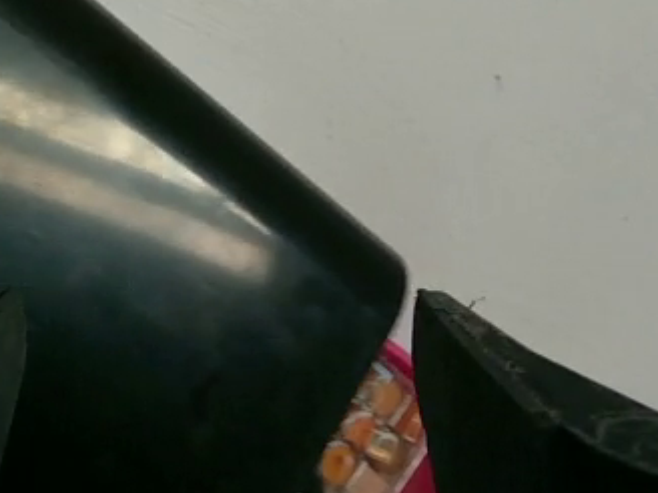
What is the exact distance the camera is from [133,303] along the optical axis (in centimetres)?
23.3

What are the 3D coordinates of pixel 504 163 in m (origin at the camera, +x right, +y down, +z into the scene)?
(0.118, -0.057, 0.551)

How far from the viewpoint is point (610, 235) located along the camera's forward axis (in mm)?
600

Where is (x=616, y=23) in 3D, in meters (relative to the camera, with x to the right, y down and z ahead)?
(0.214, -0.168, 0.607)

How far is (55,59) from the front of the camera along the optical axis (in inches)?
8.73

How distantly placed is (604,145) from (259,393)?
428 mm

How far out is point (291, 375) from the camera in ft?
0.856

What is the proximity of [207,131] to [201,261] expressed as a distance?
42 mm

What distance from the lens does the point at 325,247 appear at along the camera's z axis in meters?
0.269

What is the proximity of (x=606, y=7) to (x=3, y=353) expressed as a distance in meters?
0.573

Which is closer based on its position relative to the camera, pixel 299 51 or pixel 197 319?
pixel 197 319

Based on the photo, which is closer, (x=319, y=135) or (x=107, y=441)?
(x=107, y=441)

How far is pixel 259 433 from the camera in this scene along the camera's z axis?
25.5cm

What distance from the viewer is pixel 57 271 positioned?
221 mm

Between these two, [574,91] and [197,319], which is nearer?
[197,319]

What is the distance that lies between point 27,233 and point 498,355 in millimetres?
153

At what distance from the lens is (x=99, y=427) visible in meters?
0.228

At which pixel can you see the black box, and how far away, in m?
(119, 351), 0.231 m
